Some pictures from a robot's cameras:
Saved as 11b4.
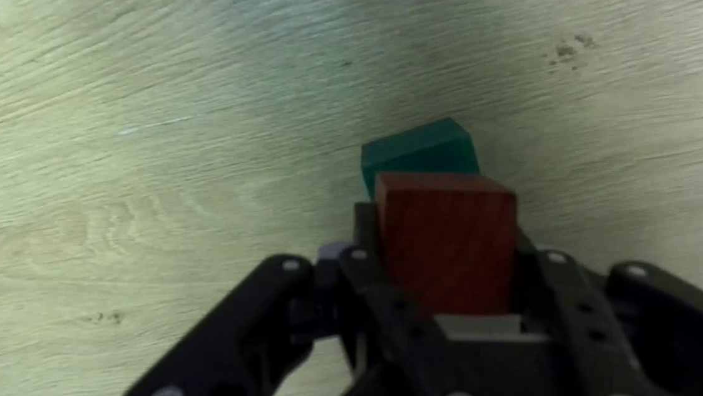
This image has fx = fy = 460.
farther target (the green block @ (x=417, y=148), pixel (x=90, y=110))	pixel (x=90, y=110)
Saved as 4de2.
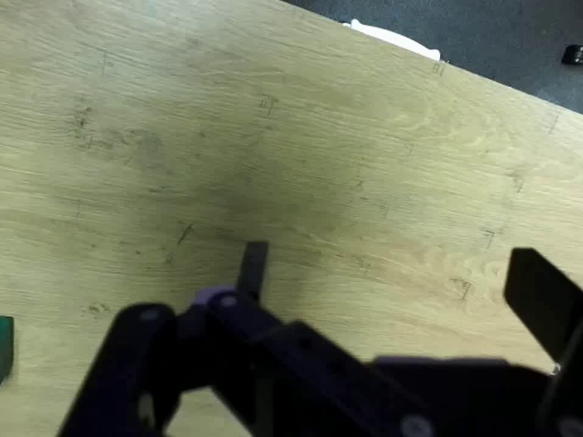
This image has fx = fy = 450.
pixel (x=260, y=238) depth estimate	39.0 centimetres
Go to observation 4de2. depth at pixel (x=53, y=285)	37.4 centimetres
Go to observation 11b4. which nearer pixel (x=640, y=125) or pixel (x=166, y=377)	pixel (x=166, y=377)
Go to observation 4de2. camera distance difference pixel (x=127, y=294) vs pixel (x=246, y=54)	5.4 centimetres
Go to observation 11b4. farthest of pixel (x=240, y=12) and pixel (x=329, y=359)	pixel (x=329, y=359)
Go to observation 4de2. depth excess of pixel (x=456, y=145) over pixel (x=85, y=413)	31.2 centimetres
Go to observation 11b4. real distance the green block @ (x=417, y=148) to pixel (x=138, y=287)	19.7 centimetres
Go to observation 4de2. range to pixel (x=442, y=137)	38.6 centimetres
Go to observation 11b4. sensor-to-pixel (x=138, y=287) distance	28.3 centimetres
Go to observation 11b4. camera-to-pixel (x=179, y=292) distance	28.3 centimetres
